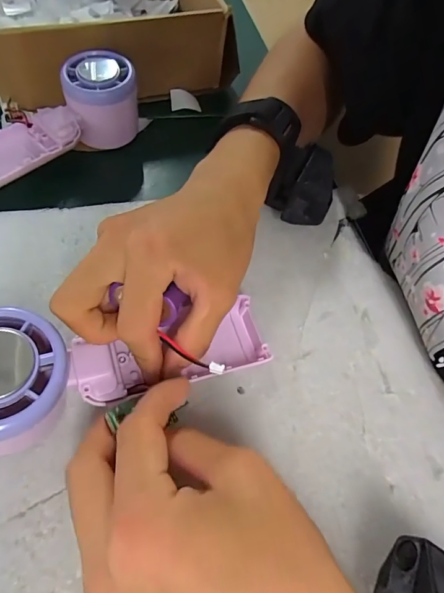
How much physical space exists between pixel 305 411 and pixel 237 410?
38mm

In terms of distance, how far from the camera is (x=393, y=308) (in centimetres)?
26.6

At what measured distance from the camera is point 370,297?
0.269 metres

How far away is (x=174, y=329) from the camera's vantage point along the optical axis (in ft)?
0.676

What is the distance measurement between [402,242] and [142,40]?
10.03 inches

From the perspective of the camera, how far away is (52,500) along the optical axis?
7.44 inches

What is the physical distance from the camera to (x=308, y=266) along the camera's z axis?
0.277 meters

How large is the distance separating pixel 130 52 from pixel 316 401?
30.1 centimetres

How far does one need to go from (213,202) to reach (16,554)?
187mm

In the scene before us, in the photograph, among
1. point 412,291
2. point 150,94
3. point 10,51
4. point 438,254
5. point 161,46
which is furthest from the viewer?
point 150,94

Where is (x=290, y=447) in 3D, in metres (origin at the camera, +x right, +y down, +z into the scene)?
(0.035, 0.079, 0.220)

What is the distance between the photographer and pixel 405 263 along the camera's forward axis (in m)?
0.253

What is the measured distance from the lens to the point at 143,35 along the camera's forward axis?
0.987 feet

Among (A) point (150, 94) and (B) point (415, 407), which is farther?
(A) point (150, 94)

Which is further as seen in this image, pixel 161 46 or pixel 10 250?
pixel 161 46

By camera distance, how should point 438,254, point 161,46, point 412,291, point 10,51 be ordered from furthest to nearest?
1. point 161,46
2. point 10,51
3. point 412,291
4. point 438,254

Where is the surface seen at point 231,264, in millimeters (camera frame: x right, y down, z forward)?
(4, -17, 206)

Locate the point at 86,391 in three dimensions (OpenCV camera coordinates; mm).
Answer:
(-68, 46, 194)

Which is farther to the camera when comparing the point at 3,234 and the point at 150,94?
the point at 150,94

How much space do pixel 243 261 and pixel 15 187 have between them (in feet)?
0.601

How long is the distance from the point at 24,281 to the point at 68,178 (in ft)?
0.326

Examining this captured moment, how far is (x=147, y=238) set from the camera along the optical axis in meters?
0.175

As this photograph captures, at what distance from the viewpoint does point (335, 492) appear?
210 millimetres
